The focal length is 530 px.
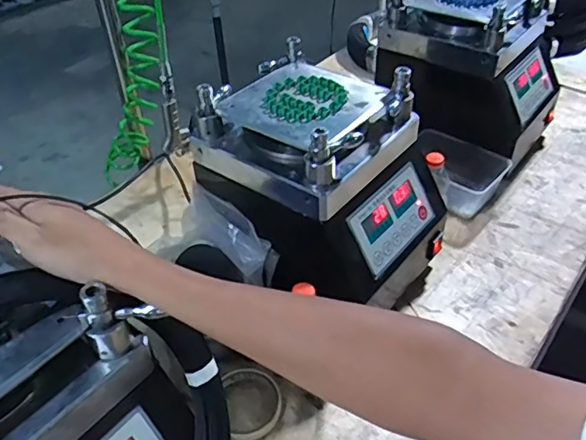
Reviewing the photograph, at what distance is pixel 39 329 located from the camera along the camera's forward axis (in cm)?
40.8

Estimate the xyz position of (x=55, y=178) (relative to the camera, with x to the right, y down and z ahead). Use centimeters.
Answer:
(-108.1, -18.9, 241.3)

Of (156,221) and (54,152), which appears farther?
(54,152)

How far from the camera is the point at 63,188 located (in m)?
2.409

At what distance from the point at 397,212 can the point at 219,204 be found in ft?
0.770

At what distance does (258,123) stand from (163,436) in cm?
35.2

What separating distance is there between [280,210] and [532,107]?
1.757 ft

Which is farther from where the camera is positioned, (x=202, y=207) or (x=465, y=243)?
(x=465, y=243)

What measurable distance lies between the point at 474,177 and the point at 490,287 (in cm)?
25.9

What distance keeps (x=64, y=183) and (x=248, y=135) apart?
6.611 feet

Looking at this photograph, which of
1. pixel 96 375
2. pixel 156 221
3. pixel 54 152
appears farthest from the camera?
pixel 54 152

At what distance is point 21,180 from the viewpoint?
241.9 centimetres

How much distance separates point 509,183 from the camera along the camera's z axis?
95.3 cm

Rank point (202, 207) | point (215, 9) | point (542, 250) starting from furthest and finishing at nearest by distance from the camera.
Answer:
point (215, 9)
point (542, 250)
point (202, 207)

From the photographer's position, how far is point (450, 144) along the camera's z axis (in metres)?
0.952

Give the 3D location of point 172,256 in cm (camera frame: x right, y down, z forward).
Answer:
(-16.5, 5.0, 72.8)

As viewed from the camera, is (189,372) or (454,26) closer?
(189,372)

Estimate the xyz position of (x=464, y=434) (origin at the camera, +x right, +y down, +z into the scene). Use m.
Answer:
(0.104, 0.131, 0.323)

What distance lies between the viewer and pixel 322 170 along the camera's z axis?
22.75 inches

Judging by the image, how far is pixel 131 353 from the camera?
43.2 cm

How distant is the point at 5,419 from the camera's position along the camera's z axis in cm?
42.4

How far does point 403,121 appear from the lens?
2.273 ft

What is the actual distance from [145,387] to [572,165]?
0.867 m
